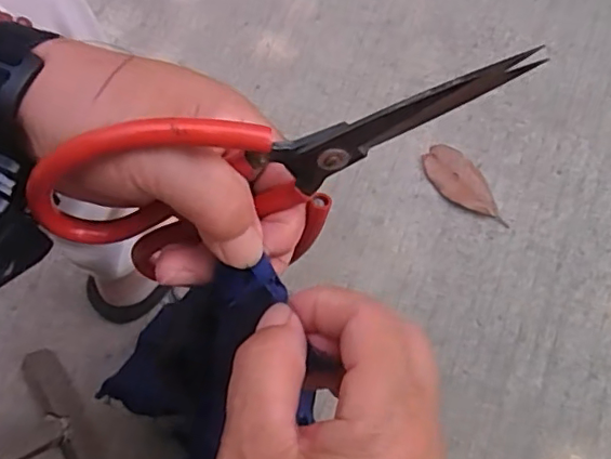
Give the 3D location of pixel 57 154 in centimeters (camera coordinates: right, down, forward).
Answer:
(-8.7, -2.7, 22.0)

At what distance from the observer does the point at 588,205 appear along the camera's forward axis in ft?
2.479

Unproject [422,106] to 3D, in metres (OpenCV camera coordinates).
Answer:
(0.039, -0.041, 0.200)

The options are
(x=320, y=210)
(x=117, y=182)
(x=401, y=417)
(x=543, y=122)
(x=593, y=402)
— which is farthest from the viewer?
(x=543, y=122)

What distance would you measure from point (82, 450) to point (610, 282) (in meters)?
0.649

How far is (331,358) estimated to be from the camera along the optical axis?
0.231 meters

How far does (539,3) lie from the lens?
2.782ft

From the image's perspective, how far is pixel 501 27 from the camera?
2.751 ft

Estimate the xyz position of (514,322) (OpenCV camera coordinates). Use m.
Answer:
(0.251, 0.111, 0.722)

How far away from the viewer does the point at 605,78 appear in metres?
0.804

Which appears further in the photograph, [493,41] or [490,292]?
[493,41]

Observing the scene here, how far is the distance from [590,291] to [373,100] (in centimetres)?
37.5

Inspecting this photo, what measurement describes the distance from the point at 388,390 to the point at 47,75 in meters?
0.164

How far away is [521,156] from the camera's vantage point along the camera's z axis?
0.784m

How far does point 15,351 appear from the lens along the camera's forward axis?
0.772 meters

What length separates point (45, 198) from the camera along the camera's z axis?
0.777 feet

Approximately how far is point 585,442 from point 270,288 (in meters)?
0.595

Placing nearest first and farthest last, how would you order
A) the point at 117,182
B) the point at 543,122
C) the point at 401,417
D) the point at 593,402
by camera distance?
1. the point at 401,417
2. the point at 117,182
3. the point at 593,402
4. the point at 543,122

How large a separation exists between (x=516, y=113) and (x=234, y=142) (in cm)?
68.3

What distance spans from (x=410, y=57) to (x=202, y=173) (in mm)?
677

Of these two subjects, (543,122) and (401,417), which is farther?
(543,122)

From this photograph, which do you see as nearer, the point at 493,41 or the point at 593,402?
the point at 593,402

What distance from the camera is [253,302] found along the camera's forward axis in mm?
243
